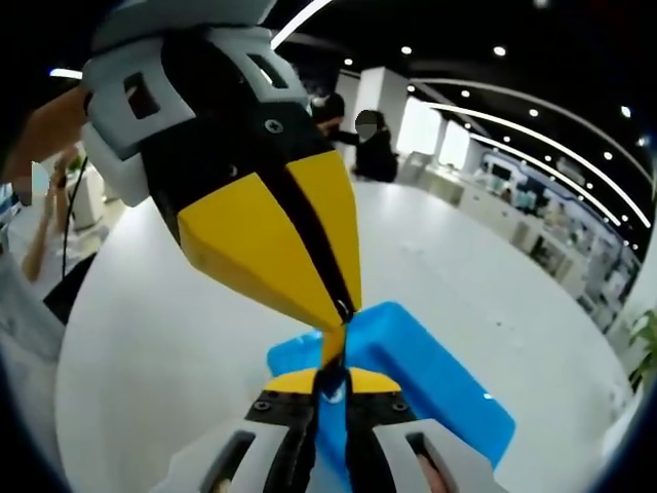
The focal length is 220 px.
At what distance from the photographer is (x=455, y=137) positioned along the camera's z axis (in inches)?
141.19

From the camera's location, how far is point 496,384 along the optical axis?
177 mm

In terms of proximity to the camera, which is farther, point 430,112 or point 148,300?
point 430,112

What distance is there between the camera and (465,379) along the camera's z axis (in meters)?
0.133

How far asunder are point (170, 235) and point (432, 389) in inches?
17.80

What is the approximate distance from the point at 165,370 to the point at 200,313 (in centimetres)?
8.1

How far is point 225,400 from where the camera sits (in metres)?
0.140

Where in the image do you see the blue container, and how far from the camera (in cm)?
(440, 396), 15.0 cm

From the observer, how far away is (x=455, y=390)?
0.140 meters

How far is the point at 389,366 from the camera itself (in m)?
0.196

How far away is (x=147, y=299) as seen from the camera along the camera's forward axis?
19.9cm

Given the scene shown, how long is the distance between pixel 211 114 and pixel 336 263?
0.058 m

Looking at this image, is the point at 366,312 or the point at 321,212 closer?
the point at 321,212

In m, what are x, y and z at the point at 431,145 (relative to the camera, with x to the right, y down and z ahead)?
(2.003, -2.319, 3.577)

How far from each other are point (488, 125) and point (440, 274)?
495.1 cm

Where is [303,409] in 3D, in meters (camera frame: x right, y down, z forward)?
(-0.011, 0.057, 0.069)

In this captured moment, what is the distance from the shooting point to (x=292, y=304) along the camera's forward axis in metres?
0.058

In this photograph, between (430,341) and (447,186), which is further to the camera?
(447,186)
